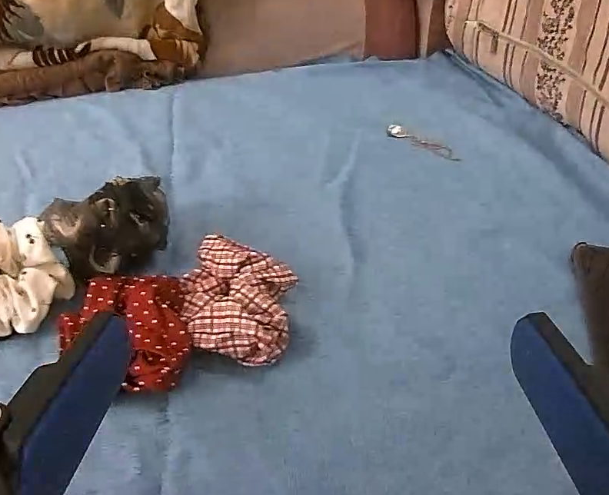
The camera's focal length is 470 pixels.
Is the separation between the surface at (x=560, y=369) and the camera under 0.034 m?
no
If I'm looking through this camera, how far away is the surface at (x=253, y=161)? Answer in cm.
45.6 cm
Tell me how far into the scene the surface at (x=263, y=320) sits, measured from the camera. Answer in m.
0.271 m
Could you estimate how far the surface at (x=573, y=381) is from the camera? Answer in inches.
3.1 in
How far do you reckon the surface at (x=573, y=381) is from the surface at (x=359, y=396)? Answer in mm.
193 mm
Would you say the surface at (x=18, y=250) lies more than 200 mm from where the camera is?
yes
